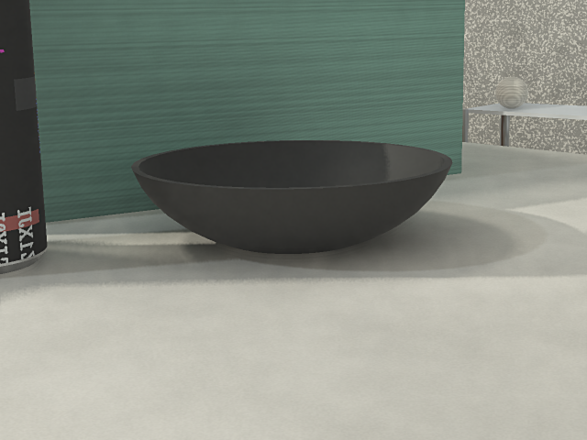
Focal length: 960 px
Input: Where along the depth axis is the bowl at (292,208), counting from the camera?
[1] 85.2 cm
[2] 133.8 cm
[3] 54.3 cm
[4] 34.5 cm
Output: [4]
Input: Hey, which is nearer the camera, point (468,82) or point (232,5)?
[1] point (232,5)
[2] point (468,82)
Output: [1]
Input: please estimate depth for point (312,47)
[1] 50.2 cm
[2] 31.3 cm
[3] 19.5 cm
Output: [1]
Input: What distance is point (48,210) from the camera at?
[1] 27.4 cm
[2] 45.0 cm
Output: [2]
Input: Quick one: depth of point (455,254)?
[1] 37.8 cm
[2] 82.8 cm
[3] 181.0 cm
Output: [1]
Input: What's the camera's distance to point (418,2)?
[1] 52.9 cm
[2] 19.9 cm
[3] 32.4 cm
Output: [1]
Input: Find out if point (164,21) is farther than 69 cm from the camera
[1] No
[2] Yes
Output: [1]
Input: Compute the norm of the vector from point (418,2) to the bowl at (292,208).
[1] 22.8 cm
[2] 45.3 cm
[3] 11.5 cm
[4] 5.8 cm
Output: [1]
